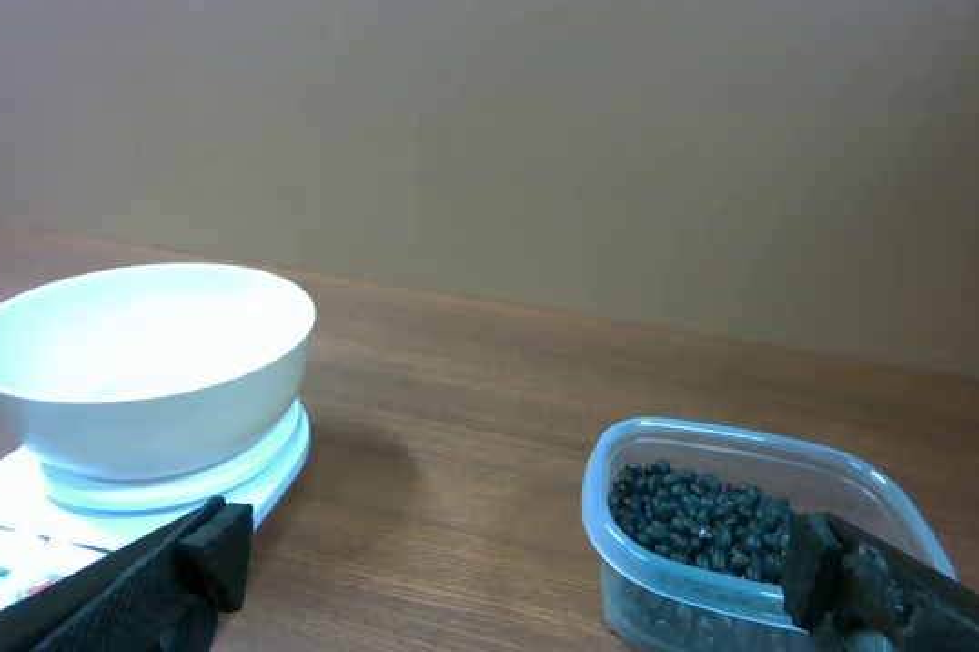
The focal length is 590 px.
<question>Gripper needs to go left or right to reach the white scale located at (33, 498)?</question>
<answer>To center on the white scale located at (33, 498), the arm must translate left.</answer>
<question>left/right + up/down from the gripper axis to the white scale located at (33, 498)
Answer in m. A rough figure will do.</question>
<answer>The in-plane displacement from the gripper axis to the white scale located at (33, 498) amounts to 0.25m to the left and 0.14m down.</answer>
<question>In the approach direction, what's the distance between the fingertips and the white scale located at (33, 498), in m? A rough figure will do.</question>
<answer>Counting only the direction the gripper points, the white scale located at (33, 498) is ahead of the jaw tips by 0.16m.</answer>
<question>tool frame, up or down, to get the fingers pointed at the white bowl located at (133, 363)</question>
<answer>In the end effector's frame, pointing straight at the white bowl located at (133, 363) requires the gripper to move down.</answer>
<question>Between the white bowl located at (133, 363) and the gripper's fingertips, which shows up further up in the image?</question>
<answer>The white bowl located at (133, 363) is further up in the image.</answer>
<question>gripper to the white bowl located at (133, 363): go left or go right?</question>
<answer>Measured against the claw, the white bowl located at (133, 363) lies left.</answer>
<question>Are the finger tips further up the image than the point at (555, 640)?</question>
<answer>Yes.</answer>
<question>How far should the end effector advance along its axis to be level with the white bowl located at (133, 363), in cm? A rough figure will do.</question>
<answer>The gripper's remaining advance to be level with the white bowl located at (133, 363) is 26cm.</answer>
